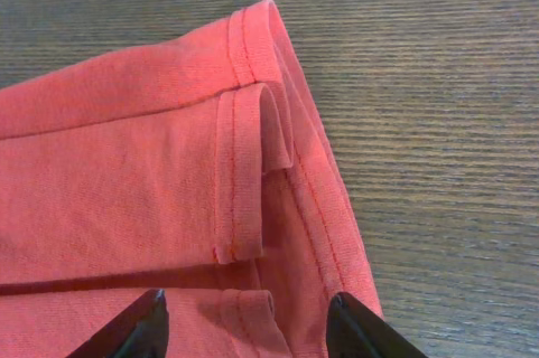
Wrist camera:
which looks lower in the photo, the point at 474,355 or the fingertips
the point at 474,355
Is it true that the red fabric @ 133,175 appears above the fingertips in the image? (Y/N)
Y
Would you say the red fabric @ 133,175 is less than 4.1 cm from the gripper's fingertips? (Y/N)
N
